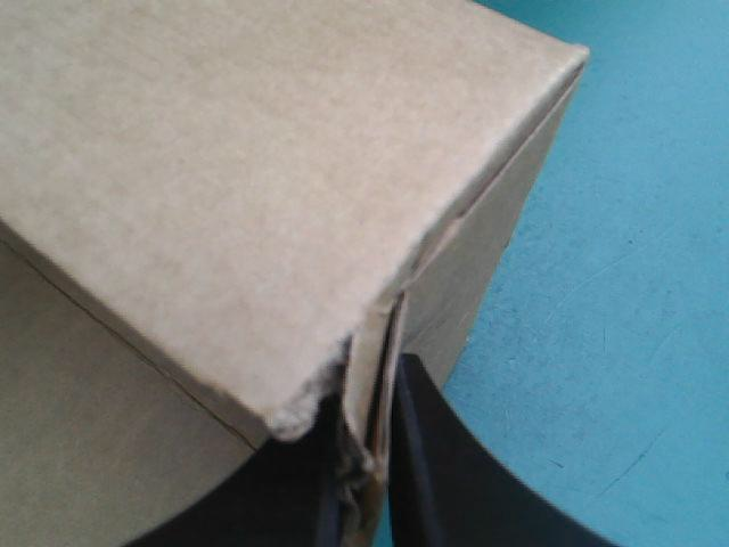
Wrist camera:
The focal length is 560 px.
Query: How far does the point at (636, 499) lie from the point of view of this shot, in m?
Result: 0.250 m
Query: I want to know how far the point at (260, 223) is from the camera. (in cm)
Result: 9.4 cm
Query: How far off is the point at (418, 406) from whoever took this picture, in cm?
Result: 9.5 cm
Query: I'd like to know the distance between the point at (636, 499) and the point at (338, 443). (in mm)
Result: 223 mm
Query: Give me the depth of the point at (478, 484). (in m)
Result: 0.074 m
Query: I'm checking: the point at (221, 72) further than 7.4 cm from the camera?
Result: yep
